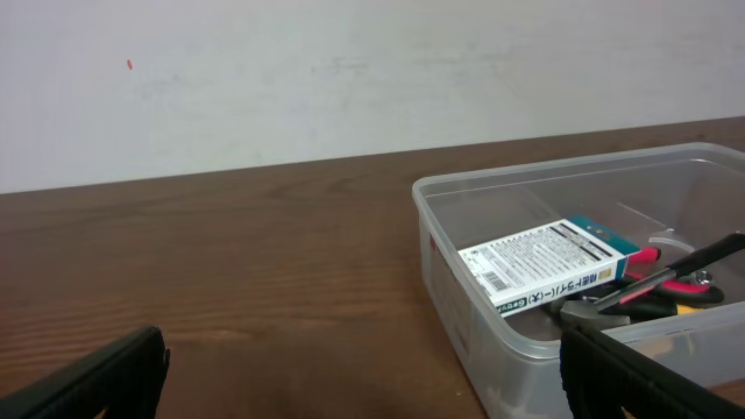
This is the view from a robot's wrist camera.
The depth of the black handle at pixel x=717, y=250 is 30.5 centimetres.
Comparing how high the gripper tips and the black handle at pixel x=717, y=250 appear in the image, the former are lower.
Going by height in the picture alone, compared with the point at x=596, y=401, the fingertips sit higher.
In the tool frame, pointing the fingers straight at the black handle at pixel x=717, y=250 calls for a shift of 28.0 centimetres right and 9.2 centimetres down.
